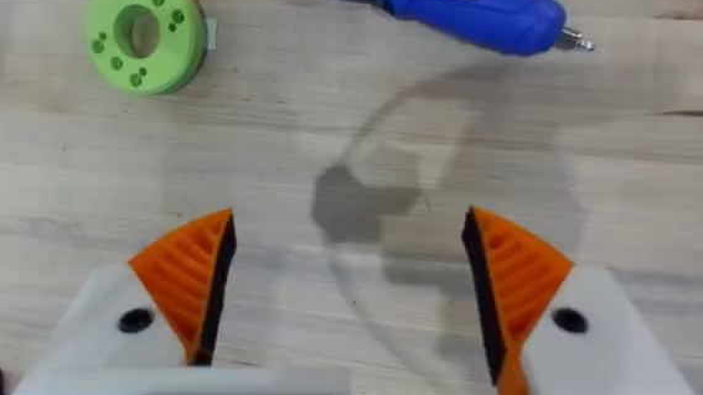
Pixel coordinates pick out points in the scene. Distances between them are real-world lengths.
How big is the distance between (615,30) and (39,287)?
50.7cm

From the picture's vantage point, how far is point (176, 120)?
35.8cm

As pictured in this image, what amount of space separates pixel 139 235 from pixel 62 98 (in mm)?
129

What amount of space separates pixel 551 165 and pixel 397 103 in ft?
0.386

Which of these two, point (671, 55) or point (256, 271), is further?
point (256, 271)

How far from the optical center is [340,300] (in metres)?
0.365

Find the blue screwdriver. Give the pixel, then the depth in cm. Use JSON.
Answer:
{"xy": [453, 9], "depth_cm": 28.2}

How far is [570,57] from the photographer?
0.312m

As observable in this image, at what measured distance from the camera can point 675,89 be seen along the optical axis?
307 millimetres

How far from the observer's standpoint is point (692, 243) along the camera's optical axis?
321 mm

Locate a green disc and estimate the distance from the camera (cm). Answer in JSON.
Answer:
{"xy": [144, 36], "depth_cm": 34.8}

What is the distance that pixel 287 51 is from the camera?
338mm

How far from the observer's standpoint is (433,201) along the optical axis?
341mm

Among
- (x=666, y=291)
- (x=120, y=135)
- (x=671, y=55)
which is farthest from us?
(x=120, y=135)

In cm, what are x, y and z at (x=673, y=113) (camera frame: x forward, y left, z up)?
(30.9, -21.6, 5.7)

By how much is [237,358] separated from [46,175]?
0.227 m

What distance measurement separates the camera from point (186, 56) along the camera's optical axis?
1.075 feet

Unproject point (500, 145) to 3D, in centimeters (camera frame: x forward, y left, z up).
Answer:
(32.8, -10.6, 3.7)
